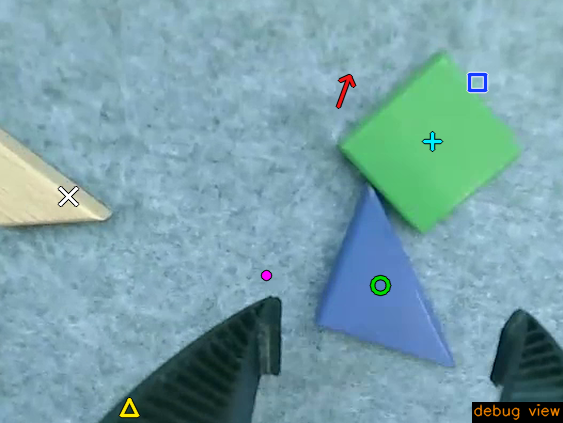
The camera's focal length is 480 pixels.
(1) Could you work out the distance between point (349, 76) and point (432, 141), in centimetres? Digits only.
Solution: 2.9
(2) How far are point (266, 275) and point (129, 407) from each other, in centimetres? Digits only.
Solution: 7.1
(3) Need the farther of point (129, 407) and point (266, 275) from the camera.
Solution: point (266, 275)
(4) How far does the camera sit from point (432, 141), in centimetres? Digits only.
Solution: 12.5
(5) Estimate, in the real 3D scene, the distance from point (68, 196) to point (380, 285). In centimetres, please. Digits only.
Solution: 9.3
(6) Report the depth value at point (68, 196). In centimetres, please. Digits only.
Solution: 13.9
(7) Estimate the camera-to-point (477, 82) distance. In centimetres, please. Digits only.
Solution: 13.0
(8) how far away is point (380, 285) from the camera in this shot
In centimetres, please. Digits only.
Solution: 14.2
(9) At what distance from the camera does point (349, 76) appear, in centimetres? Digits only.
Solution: 13.2
